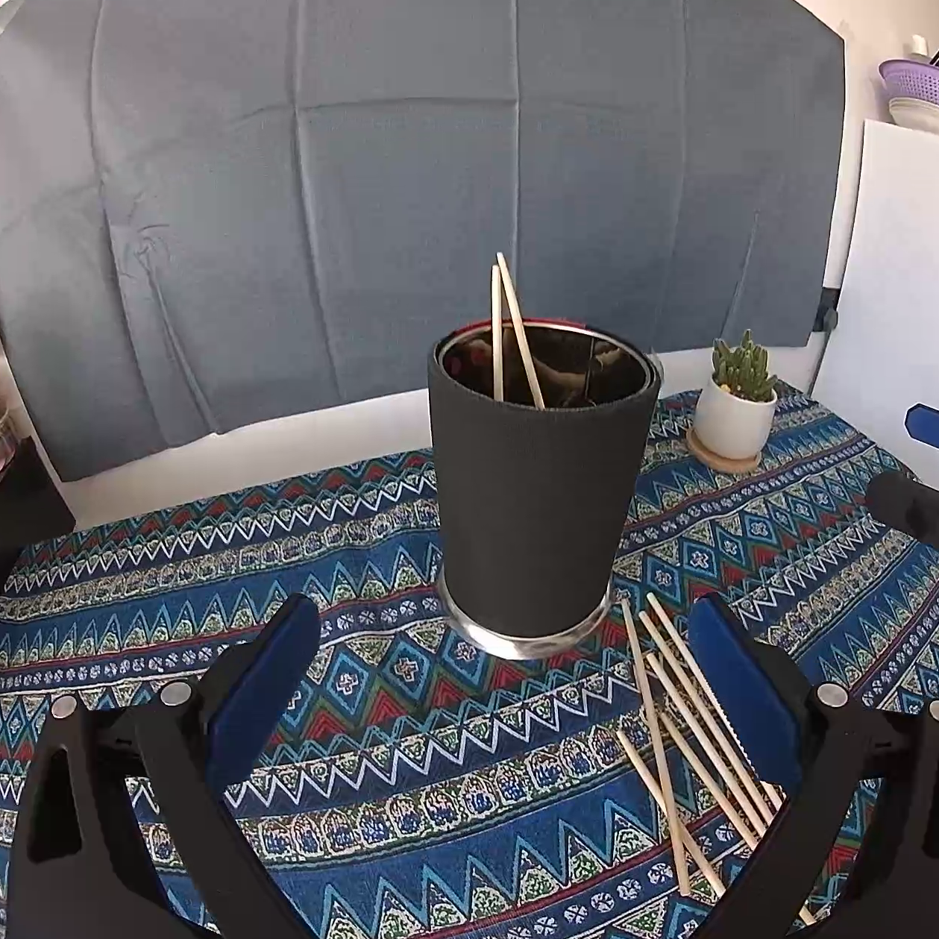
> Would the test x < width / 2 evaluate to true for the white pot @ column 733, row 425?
no
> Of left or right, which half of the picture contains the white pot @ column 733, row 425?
right
